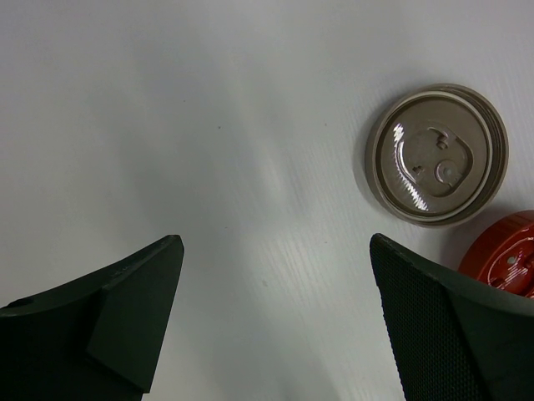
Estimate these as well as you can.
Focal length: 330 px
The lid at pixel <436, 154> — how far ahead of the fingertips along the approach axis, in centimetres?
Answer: 12.4 cm
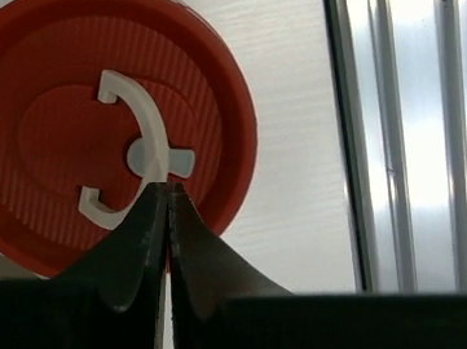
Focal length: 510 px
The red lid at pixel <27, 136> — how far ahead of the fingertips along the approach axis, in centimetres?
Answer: 3.3 cm
